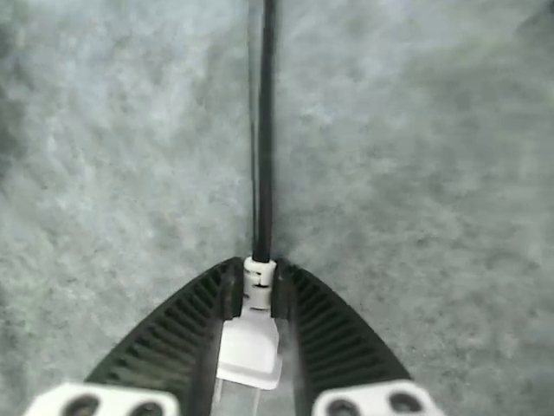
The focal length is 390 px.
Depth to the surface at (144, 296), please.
4.9 inches
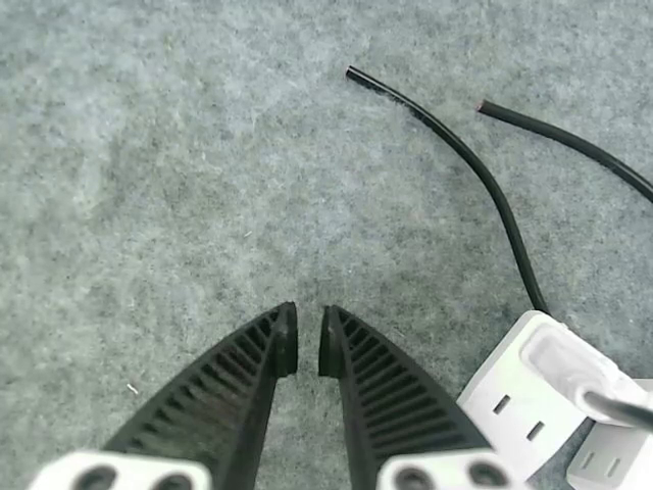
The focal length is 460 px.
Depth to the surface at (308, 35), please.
7.1 inches
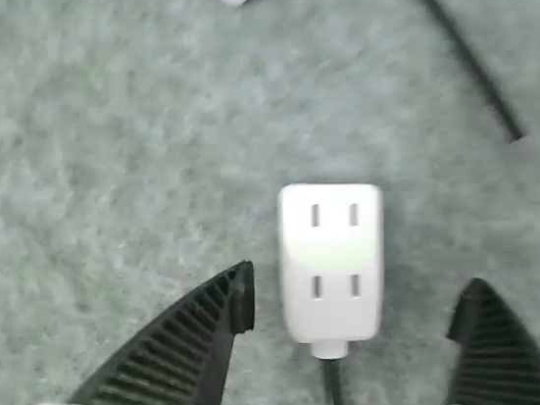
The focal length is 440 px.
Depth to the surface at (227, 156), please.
6.1 inches
